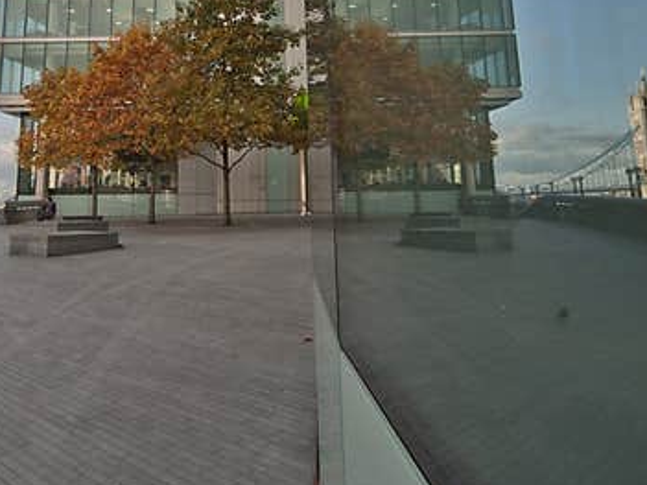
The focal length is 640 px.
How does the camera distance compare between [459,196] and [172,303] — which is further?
[172,303]

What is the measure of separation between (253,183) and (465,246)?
1330 inches

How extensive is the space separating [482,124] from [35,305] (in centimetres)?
794

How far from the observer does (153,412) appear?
474cm

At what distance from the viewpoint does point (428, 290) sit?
104 inches

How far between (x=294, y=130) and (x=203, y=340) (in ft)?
56.5

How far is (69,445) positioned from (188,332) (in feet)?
9.74

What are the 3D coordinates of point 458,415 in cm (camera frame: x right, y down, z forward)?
(42, 54, 233)

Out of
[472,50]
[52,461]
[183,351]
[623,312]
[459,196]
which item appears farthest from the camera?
[183,351]

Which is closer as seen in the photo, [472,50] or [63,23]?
[472,50]

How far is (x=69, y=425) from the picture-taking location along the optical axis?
4.45 m

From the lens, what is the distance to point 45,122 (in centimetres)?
2339

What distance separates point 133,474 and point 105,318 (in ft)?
13.9

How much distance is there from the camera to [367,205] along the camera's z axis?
11.9 ft

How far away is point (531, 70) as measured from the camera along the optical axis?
157cm

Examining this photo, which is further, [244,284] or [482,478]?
[244,284]

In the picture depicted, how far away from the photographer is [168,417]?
4648 mm

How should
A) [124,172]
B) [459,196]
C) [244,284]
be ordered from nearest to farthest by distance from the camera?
[459,196], [244,284], [124,172]

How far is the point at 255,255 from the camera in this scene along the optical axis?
14.8 metres

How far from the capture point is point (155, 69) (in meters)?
22.2

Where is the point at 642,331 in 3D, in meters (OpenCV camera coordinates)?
(0.54, 0.14, 1.26)

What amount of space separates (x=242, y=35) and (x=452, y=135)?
21.0 meters

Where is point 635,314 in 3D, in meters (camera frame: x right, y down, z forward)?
(0.54, 0.11, 1.28)
